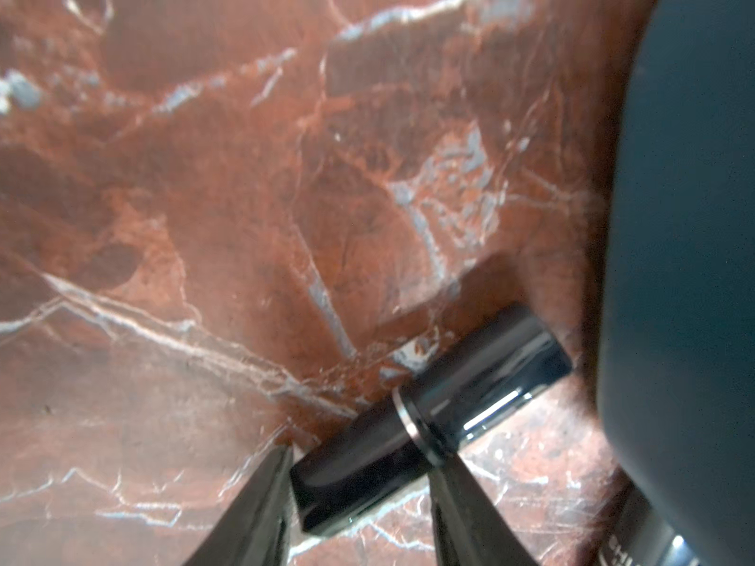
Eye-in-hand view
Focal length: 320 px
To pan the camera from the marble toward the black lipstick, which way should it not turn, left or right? left
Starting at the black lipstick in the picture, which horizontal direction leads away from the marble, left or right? right
